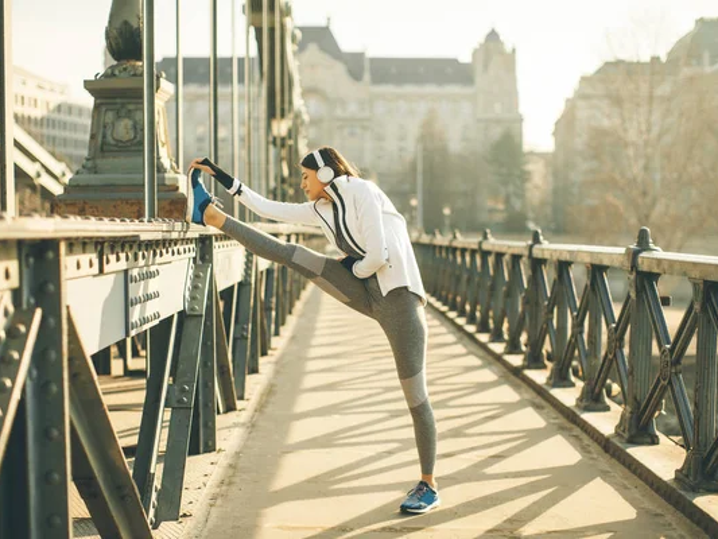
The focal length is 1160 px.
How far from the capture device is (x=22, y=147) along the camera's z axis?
335 inches

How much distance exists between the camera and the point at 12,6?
128 inches

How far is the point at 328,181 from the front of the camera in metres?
4.68

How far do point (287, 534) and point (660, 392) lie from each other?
1970mm

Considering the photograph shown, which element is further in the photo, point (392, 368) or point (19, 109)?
point (392, 368)

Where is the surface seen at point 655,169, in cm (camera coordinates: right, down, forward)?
(1199, -406, 4691)

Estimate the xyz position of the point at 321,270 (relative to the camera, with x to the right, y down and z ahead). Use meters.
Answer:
(-0.15, 0.00, 4.70)

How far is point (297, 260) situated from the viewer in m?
4.63

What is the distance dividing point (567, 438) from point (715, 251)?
154 feet

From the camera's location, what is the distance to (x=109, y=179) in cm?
606

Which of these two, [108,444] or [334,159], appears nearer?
[108,444]

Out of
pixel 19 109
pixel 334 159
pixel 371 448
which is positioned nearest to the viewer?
pixel 19 109

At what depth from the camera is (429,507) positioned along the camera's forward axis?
4.69m

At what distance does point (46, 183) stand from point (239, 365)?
153 inches

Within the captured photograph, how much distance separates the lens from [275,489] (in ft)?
16.7

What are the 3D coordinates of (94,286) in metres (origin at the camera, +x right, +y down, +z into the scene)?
(-0.72, 0.05, 3.15)

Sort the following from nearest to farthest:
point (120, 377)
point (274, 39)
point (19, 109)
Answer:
1. point (19, 109)
2. point (120, 377)
3. point (274, 39)

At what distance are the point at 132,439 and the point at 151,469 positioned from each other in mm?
2199

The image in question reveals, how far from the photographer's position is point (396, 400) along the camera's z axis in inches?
311

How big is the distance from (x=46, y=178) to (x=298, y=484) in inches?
250

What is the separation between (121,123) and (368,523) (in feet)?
9.21

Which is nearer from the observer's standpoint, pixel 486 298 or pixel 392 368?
pixel 392 368

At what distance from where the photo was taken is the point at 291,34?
22400 mm
